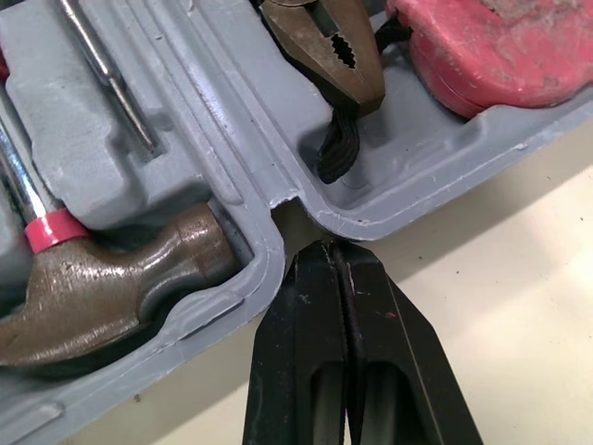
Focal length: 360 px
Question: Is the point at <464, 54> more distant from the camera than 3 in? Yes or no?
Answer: Yes.

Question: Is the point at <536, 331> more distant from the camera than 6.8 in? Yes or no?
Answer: No.

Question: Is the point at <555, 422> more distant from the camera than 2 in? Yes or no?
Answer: Yes.

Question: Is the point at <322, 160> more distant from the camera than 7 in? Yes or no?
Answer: No.

